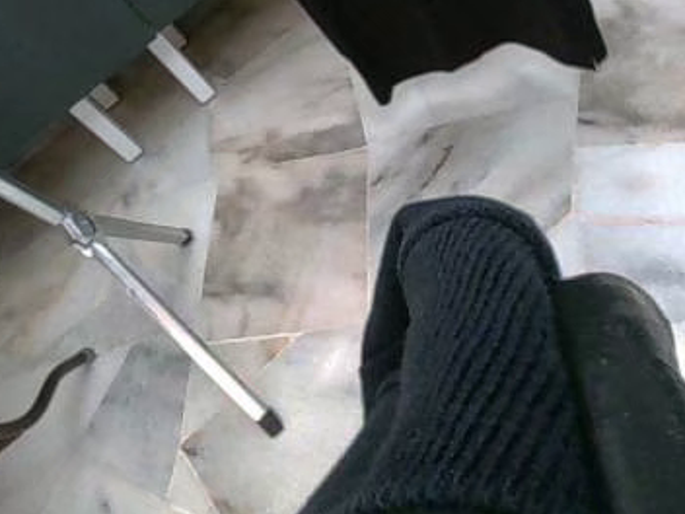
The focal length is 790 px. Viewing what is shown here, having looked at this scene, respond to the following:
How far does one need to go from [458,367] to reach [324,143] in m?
1.28

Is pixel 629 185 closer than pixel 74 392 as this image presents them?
Yes

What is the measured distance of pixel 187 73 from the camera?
4.944ft

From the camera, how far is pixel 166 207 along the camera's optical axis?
1458mm

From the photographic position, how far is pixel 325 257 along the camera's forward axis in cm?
118.4

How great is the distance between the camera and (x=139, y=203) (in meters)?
1.50

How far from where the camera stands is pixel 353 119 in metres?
1.32

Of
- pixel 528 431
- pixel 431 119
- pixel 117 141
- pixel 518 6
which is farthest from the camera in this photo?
pixel 117 141

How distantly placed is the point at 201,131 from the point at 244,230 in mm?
308

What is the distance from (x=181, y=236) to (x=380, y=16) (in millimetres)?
517

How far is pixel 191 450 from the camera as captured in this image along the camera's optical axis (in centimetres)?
112.4

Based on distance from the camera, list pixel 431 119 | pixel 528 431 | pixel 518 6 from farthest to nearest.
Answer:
pixel 431 119, pixel 518 6, pixel 528 431

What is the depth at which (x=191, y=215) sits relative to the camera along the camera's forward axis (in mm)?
1404

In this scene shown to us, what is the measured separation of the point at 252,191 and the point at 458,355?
130.4 cm

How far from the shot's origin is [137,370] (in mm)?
1269

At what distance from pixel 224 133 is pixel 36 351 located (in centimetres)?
50.7

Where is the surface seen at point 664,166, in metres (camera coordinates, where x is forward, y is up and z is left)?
(0.967, 0.113, -0.402)

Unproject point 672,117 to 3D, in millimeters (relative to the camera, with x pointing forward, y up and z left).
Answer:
(997, 179, -425)

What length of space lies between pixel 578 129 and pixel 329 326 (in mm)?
435

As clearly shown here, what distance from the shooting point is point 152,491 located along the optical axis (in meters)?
1.12

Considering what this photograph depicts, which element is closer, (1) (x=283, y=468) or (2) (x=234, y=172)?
(1) (x=283, y=468)

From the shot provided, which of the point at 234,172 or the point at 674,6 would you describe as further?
the point at 234,172

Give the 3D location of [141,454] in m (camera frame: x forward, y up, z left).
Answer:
(1.170, -0.285, 0.288)
